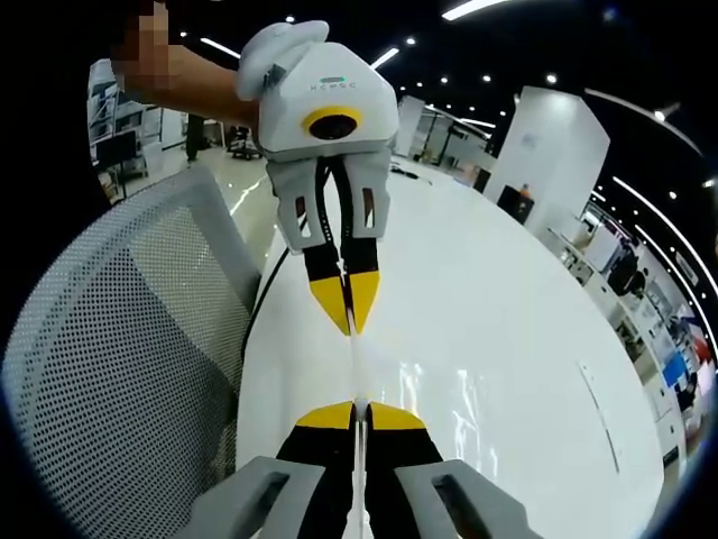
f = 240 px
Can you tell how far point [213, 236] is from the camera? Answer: about 0.233 meters
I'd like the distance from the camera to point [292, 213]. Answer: about 0.157 meters
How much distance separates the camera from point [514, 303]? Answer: about 0.414 meters
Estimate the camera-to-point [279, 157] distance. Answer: about 0.126 meters
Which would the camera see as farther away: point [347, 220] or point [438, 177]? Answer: point [438, 177]
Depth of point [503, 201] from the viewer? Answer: about 2.251 meters
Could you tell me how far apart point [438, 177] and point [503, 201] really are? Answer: about 1.544 meters
